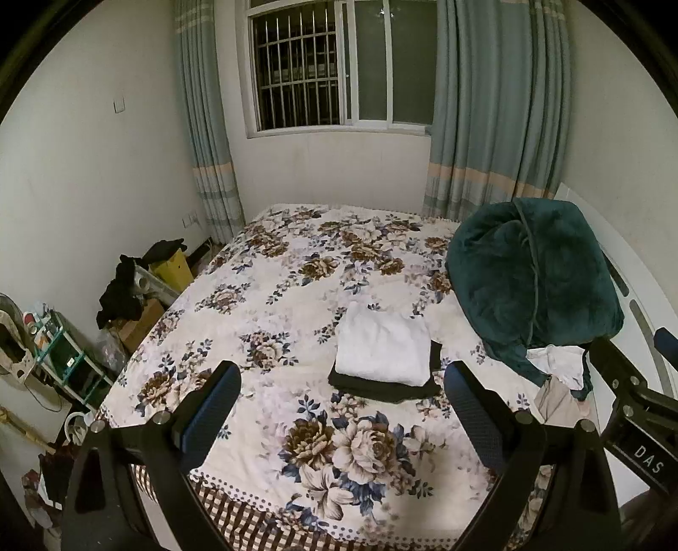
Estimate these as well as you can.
Tell me which of the spot at (317, 330) and the spot at (303, 79) sits nearer to the lens.
Answer: The spot at (317, 330)
Tell me which of the spot at (457, 173) and the spot at (187, 306) sits nearer to the lens.
Answer: The spot at (187, 306)
Tell me which of the spot at (374, 402) and the spot at (245, 479) sits nearer to the lens.
Answer: The spot at (245, 479)
How far is the spot at (143, 156) from me, looking through this camera?
Answer: 125.3 centimeters
Roughly how far is the spot at (374, 402) from the spot at (187, 306) in the actual scene?
Answer: 84.6 centimeters
Length of the straight line joining the spot at (143, 156) and the spot at (317, 330)?
Answer: 174.9 centimeters
need distance the spot at (457, 173) to the spot at (245, 479)
Answer: 174.3 centimeters
